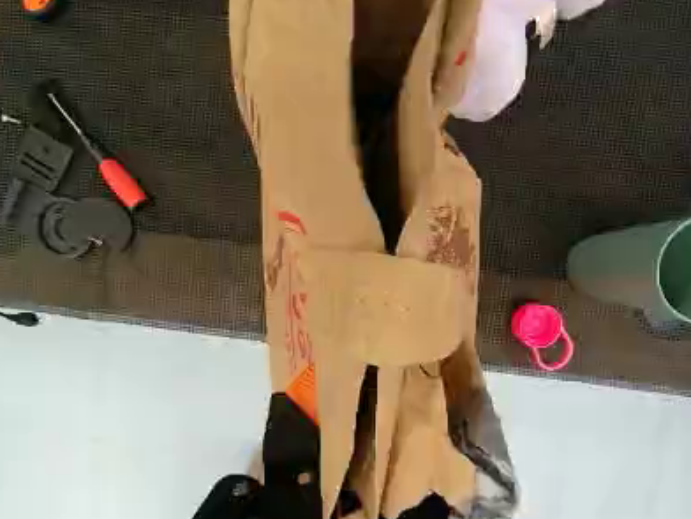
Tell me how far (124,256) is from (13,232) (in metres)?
0.146

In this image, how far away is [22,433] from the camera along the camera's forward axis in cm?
116.2

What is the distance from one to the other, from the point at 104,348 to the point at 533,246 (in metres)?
1.157

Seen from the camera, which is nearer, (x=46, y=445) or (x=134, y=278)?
(x=134, y=278)

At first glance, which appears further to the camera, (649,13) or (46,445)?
(46,445)

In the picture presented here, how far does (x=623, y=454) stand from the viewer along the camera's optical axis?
1144 millimetres

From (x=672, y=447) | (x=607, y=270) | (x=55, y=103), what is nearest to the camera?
(x=607, y=270)

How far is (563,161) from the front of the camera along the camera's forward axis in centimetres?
51.4

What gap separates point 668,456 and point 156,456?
1.466m

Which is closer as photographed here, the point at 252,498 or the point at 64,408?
the point at 252,498

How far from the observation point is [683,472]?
114.1cm

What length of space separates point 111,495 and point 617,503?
4.838 feet

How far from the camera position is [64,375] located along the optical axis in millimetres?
1165

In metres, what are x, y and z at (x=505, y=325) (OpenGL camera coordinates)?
(0.193, -0.082, -0.512)

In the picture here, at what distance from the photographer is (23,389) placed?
1165 mm

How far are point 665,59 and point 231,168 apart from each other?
1.692 ft

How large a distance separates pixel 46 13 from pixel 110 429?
1077mm

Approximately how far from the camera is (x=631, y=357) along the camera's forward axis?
0.510 m

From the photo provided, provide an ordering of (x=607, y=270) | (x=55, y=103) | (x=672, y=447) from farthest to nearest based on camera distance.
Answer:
1. (x=672, y=447)
2. (x=55, y=103)
3. (x=607, y=270)

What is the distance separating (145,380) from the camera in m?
1.161

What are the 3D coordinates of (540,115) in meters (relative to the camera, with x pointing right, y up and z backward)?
(0.224, 0.163, -0.514)

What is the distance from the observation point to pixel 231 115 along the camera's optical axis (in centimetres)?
51.4

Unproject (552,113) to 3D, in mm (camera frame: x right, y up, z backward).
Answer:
(238, 165, -514)
